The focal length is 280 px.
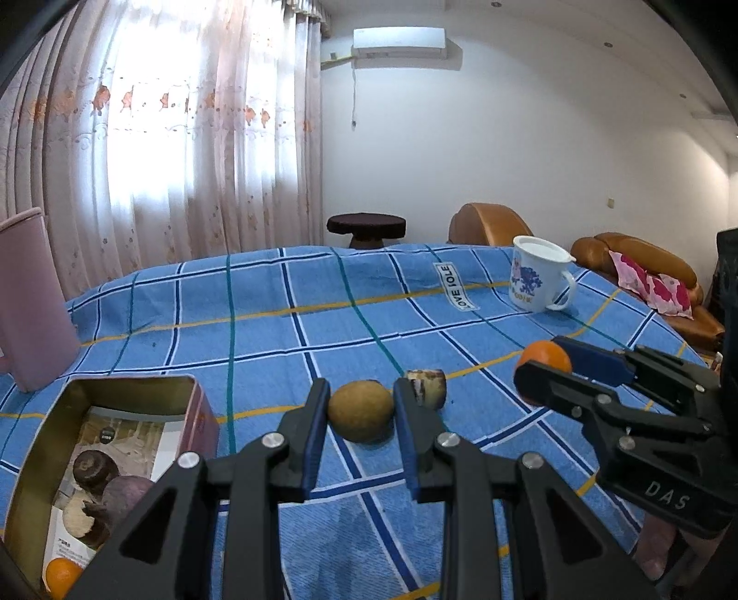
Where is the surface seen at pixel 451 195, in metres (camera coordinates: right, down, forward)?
(0.793, -1.053, 2.221)

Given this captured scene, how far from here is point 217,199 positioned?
114.6 cm

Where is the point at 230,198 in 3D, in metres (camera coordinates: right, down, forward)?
(-0.687, -0.620, 1.282)

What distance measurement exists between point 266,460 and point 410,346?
9.42 inches

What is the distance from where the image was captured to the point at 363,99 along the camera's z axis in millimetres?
1950

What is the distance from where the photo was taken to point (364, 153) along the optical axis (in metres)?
2.191

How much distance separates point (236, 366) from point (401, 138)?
8.064 feet

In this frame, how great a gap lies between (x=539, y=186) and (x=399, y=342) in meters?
2.605

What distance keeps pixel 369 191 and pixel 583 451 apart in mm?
2502

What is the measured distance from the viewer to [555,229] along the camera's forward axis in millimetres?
2115

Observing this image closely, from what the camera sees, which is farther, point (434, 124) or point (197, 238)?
point (434, 124)

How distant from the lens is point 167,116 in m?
0.752

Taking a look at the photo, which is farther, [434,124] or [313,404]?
[434,124]

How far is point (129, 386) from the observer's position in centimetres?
16.1

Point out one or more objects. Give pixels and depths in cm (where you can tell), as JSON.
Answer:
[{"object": "gold tin box", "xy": [42, 443]}, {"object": "dark stool", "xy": [367, 226], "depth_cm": 195.3}, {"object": "blue checked tablecloth", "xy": [286, 333], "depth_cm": 30.9}, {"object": "yellow-brown round fruit", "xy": [361, 410], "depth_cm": 10.1}]

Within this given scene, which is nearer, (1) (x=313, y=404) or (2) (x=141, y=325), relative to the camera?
(1) (x=313, y=404)

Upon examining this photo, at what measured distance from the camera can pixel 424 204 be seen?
2304 mm

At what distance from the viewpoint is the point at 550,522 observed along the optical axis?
4.2 centimetres
